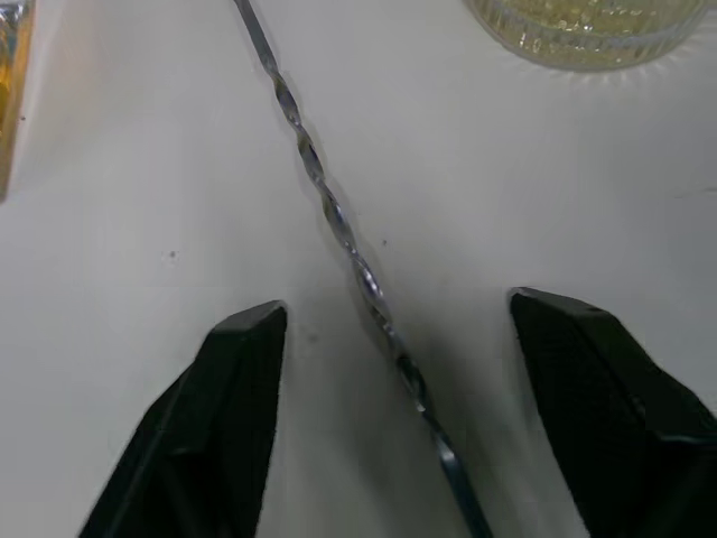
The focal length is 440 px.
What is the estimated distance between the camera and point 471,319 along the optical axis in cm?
9.7

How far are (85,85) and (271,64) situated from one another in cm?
6.0

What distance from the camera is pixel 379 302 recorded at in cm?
10.2

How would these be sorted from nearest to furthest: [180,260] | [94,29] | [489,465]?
[489,465], [180,260], [94,29]

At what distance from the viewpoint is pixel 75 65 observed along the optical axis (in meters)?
0.141

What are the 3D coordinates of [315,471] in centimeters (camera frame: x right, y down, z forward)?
(-0.8, 4.1, 8.9)

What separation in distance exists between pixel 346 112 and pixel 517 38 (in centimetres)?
5.3

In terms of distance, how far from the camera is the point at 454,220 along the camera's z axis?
10.6cm

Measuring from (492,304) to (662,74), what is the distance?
0.079 m

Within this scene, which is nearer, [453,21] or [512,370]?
[512,370]

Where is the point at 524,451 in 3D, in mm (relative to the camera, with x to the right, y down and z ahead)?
(33, 36, 87)

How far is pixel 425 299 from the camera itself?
100 mm

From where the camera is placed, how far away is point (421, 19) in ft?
0.427

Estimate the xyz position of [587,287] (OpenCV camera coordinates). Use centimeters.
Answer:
(5.0, 0.4, 9.7)

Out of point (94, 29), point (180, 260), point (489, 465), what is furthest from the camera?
point (94, 29)

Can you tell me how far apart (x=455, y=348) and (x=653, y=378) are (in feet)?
0.131

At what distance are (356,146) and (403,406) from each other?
65mm

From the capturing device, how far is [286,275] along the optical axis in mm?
106

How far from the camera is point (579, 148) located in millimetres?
110

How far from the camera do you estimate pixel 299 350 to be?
0.327 feet

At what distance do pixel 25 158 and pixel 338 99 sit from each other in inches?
3.72

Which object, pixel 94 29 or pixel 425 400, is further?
pixel 94 29

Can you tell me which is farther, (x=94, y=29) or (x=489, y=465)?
(x=94, y=29)
